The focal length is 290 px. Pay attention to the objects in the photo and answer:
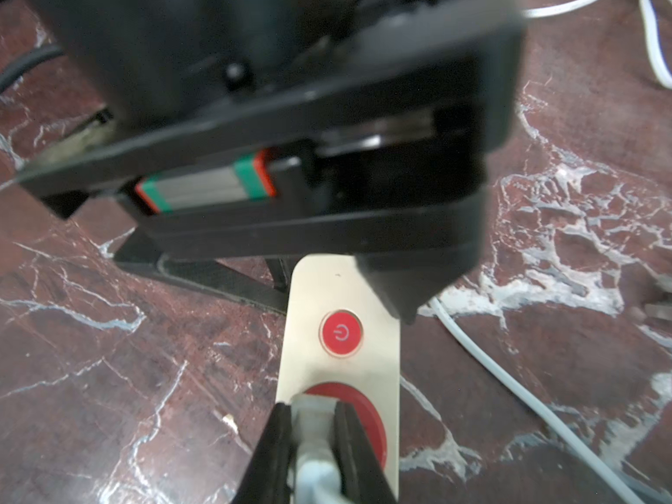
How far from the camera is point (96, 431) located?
12.5cm

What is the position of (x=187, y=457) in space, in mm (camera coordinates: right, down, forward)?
(-66, 85, 125)

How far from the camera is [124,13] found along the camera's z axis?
0.038 meters

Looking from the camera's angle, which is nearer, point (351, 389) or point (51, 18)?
point (51, 18)

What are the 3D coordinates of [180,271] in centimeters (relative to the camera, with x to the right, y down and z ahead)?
(-4.5, 0.5, 8.1)

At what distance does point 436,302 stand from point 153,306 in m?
0.145

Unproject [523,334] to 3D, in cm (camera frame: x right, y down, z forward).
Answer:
(9.3, 3.8, 15.4)

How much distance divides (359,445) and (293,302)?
0.060 m

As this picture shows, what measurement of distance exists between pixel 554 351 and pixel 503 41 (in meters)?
0.164

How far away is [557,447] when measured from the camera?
0.139 m

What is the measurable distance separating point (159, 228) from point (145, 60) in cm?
3.1

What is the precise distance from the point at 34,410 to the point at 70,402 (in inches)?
0.64

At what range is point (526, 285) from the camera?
16.2cm

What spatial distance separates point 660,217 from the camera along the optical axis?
0.180 m

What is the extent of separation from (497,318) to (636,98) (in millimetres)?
176

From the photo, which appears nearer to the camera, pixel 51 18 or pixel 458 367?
pixel 51 18

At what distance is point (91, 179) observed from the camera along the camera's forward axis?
0.185ft

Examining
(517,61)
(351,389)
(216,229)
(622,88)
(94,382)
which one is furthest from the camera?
(622,88)

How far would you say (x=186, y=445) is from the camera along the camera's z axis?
0.126 m

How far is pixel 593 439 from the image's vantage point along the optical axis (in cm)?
14.1

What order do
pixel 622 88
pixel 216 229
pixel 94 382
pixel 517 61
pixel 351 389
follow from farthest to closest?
1. pixel 622 88
2. pixel 94 382
3. pixel 351 389
4. pixel 216 229
5. pixel 517 61

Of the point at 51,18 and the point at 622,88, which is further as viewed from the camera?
the point at 622,88

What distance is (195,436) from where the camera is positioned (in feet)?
0.418
